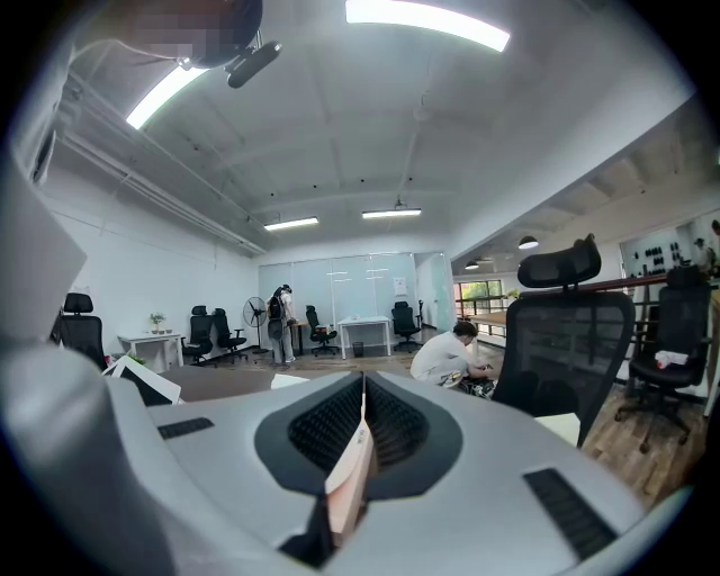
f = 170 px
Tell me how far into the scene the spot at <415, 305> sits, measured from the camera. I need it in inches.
163.4
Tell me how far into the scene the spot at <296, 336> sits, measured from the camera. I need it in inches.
150.6
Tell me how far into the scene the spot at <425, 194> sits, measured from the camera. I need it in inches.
138.2
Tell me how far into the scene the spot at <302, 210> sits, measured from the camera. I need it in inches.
159.2
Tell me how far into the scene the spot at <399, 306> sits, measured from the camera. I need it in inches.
160.4
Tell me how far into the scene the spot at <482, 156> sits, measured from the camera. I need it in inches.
91.9
